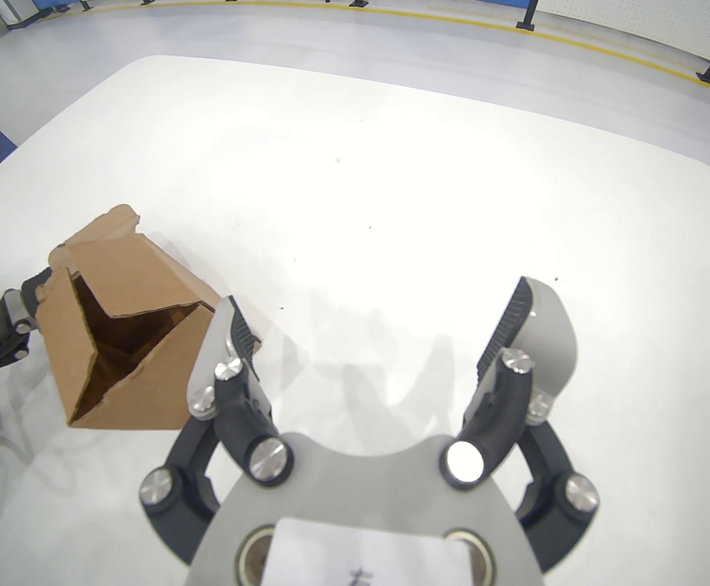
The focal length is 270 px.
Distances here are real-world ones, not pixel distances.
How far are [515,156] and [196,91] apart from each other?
0.476 metres

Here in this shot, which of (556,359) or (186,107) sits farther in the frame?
(186,107)

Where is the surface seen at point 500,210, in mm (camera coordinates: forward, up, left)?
(269, 74, -140)

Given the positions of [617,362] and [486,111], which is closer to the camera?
[617,362]

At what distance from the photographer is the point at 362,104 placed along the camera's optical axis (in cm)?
36.2

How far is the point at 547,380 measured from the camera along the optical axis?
7.5 cm

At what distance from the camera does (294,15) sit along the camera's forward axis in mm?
2400

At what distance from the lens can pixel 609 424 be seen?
0.581 feet

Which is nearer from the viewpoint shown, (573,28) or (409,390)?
(409,390)

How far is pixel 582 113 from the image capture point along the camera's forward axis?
1504mm

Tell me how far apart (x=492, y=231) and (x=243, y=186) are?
0.267 meters

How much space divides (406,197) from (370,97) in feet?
0.651

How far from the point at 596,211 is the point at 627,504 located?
10.01 inches

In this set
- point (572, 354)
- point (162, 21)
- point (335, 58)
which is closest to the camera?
point (572, 354)

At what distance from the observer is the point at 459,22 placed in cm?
216.5

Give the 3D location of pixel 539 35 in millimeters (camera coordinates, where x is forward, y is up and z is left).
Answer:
(2007, 2010, -1422)

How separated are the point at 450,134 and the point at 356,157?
0.123 m

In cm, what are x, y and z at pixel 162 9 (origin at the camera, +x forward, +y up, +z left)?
(281.6, 332.9, 244.7)

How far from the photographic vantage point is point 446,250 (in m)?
0.247

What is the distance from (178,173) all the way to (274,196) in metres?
0.134

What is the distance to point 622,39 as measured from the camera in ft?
6.132

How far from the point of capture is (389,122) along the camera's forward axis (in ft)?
1.120

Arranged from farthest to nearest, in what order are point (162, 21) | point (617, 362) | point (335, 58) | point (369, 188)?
point (162, 21), point (335, 58), point (369, 188), point (617, 362)
